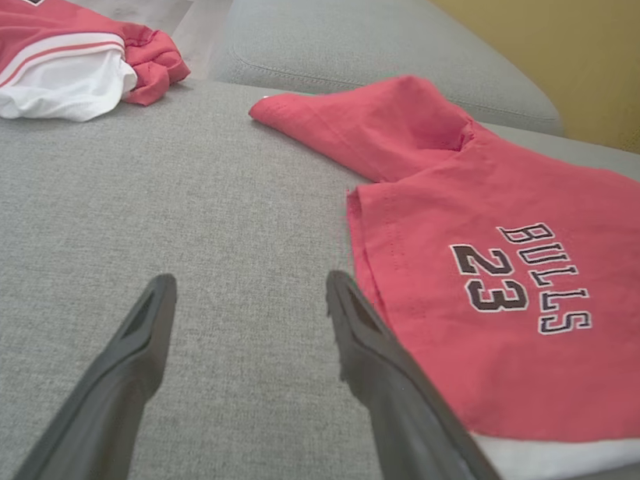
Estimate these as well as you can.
The yellow backrest located at (x=608, y=33) has a depth from the camera of 66.0 cm.
The estimated depth of the spot at pixel (x=254, y=458) from the camera is 12.9 cm.
Given the spot at pixel (x=597, y=60) and the garment located at (x=529, y=305), the farther one from the lens is the spot at pixel (x=597, y=60).
